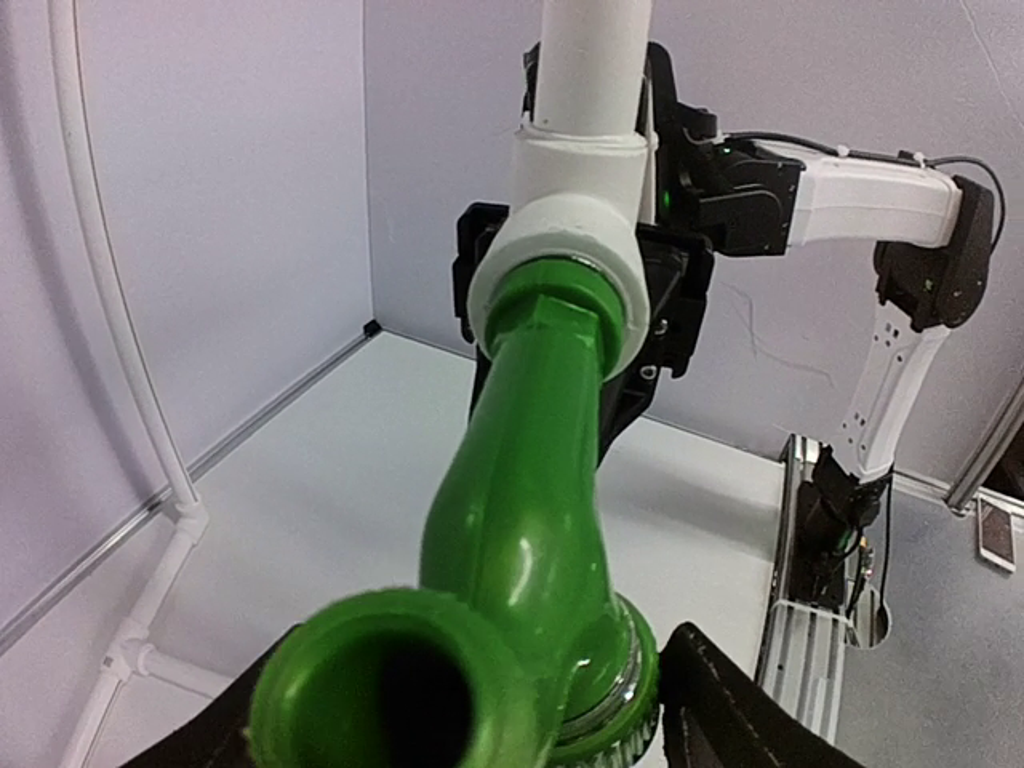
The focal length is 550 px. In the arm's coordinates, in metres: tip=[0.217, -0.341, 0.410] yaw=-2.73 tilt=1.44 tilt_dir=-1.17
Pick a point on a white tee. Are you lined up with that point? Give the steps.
White tee: at (584, 224)
Where the gripper would land if lowered vertically: (499, 649)
Offset right in the image: about 0.013 m
Offset up in the image: about 0.055 m
Image right, in the arm's axes = (cos(yaw), sin(yaw)) = (cos(-2.73), sin(-2.73)) = (-0.916, -0.400)
Image up, in the arm's axes = (-sin(yaw), cos(yaw)) = (0.400, -0.916)
Move = offset right * image right + offset up * image up = 0.013 * (-0.916, -0.400) + 0.055 * (0.400, -0.916) = (0.010, -0.056) m
New position = tip + move = (0.217, -0.341) + (0.010, -0.056) = (0.227, -0.397) m
Distance to move = sqrt(0.010^2 + (-0.056)^2) = 0.057 m
Lined up (within 0.02 m)? 0.057 >= 0.02, so no
